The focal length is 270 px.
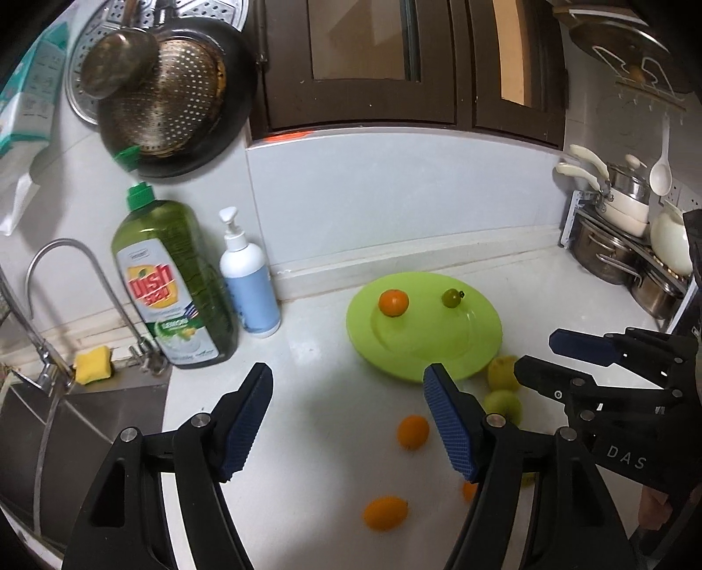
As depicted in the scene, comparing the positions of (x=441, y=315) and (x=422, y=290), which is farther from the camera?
(x=422, y=290)

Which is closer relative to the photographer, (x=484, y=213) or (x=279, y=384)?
(x=279, y=384)

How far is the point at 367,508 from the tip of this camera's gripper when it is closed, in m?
0.154

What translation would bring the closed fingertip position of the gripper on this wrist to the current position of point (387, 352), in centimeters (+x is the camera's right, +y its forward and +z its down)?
(5.0, 20.0, 3.4)

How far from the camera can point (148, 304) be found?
251 millimetres

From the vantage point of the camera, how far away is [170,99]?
0.633ft

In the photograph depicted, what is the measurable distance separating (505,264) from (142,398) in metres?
0.721

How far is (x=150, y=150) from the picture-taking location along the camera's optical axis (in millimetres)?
222

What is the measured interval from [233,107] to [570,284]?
0.676 meters

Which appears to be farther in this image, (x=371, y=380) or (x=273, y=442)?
(x=371, y=380)

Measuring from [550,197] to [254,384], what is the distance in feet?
2.345

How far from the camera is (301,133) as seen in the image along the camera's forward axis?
1.115 feet

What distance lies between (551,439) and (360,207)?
0.390 metres

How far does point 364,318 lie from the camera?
14.88 inches

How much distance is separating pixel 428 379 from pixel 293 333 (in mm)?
298

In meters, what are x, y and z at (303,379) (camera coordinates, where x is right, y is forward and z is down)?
(-0.055, 0.321, 0.101)

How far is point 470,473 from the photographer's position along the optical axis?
0.197 ft

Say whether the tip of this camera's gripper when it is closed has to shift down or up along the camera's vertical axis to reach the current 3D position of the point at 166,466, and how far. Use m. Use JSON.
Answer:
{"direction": "down", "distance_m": 0.019}

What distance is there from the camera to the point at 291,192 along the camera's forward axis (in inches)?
14.10

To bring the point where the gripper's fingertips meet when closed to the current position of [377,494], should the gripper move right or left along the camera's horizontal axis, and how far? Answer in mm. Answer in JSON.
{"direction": "right", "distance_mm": 29}

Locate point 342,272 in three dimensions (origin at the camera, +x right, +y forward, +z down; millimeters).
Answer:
(-8, 444, -43)

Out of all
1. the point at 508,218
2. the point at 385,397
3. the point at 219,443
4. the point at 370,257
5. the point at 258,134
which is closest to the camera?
the point at 219,443

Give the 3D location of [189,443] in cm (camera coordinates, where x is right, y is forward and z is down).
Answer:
(-4.7, 6.1, 4.3)

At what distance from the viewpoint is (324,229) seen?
40.7 cm

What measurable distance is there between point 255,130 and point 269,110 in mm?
38

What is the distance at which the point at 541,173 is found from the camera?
0.439 metres

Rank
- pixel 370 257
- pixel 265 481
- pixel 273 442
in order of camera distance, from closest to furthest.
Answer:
pixel 265 481 < pixel 273 442 < pixel 370 257
